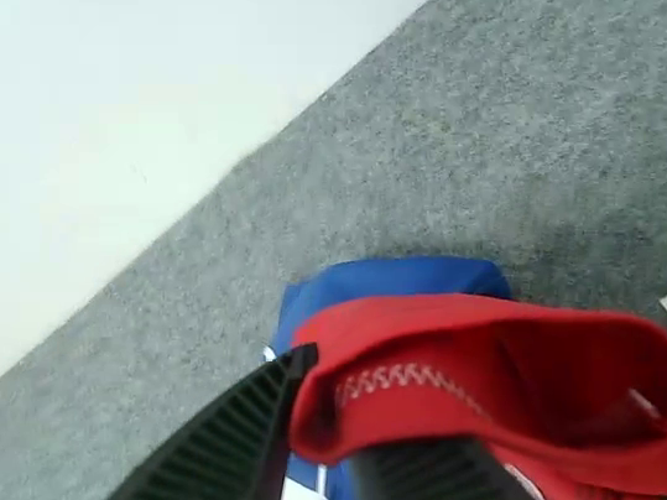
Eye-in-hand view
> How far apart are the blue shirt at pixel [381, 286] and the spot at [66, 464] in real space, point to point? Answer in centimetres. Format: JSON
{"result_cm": 32.5}
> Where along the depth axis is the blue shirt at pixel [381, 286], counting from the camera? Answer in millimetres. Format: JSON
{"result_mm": 255}
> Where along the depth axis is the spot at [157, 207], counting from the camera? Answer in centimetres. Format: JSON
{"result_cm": 46.9}
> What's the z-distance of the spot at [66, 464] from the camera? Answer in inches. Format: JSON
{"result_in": 17.1}
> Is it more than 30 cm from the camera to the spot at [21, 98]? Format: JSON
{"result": true}
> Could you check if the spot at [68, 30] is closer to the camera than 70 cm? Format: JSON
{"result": true}
